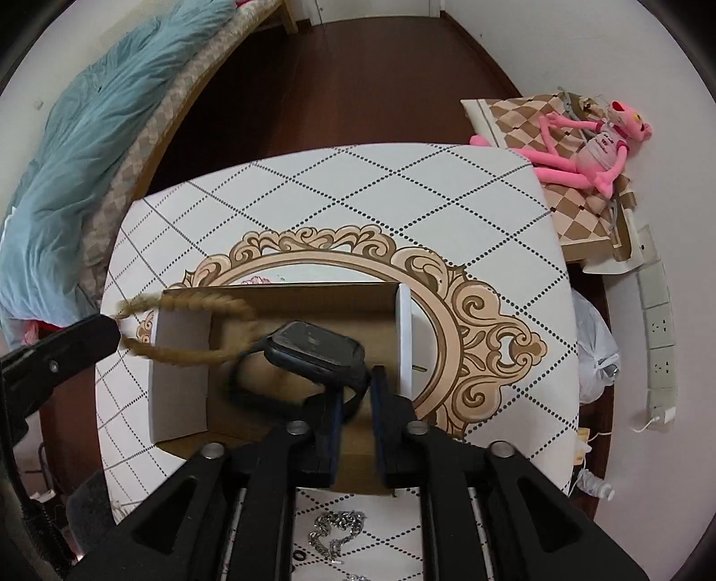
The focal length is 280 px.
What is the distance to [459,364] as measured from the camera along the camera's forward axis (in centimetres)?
20.1

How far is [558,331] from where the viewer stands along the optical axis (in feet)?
0.632

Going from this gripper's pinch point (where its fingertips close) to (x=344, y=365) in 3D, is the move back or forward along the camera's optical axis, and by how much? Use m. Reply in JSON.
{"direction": "back", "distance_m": 0.025}

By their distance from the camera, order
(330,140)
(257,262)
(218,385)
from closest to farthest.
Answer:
1. (218,385)
2. (257,262)
3. (330,140)

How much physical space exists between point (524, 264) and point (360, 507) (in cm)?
25.1

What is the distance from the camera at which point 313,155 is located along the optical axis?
0.267m

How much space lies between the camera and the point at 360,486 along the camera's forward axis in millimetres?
126

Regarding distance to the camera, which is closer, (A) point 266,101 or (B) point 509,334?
(B) point 509,334

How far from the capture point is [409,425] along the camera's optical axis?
7.8 centimetres

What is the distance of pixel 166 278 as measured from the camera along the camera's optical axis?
0.259 metres

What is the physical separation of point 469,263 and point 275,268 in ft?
0.556

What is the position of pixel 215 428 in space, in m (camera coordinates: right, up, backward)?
(-0.127, -0.114, -0.209)

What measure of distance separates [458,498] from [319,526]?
20.8 centimetres

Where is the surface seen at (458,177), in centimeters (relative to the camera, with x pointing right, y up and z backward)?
(10.1, 12.4, -23.8)

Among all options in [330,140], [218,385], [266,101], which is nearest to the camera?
[218,385]

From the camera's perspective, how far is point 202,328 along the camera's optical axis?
0.219 meters

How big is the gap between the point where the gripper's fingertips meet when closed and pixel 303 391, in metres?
0.097

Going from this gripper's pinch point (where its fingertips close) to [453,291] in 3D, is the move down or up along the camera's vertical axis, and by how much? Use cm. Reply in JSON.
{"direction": "up", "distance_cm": 4.6}

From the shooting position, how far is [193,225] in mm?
270

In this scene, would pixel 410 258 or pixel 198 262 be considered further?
pixel 198 262

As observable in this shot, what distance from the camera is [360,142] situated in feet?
2.700

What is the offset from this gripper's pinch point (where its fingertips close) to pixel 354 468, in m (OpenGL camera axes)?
(-0.002, -0.072, -0.031)

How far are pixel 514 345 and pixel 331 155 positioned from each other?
0.256 metres

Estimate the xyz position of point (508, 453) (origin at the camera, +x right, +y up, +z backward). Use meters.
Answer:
(0.043, -0.042, -0.061)

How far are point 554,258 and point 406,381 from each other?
194 mm

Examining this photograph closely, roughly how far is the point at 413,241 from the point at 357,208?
0.198 feet

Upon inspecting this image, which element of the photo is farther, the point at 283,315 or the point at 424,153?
the point at 424,153
